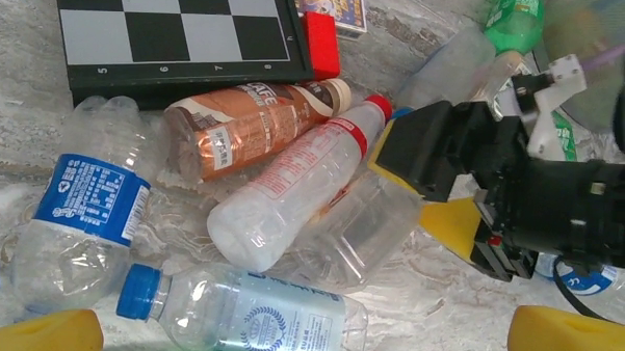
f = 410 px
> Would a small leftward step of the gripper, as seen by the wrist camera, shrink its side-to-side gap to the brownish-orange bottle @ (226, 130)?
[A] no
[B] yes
B
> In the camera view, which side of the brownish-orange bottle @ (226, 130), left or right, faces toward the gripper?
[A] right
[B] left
A
